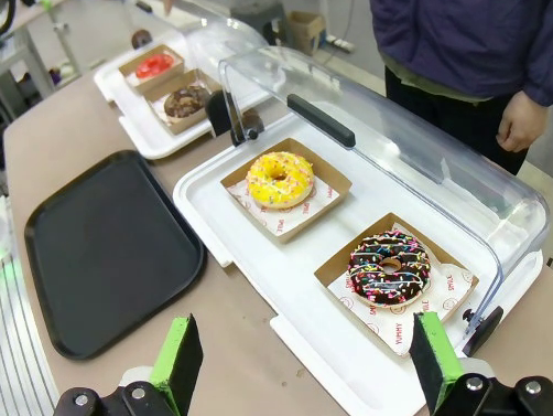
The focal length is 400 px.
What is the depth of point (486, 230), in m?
0.301
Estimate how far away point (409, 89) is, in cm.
78.9
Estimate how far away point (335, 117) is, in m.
0.402
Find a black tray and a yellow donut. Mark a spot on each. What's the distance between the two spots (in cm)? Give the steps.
Black tray: at (114, 252), depth ≈ 52.9 cm
Yellow donut: at (280, 178), depth ≈ 55.7 cm
Difference in the image plane ≈ 27.4 cm
Depth difference = 55.7 - 52.9 = 2.8 cm
Straight-line distance = √(difference in the image plane² + depth difference²) = √(27.4² + 2.8²) = 27.5 cm
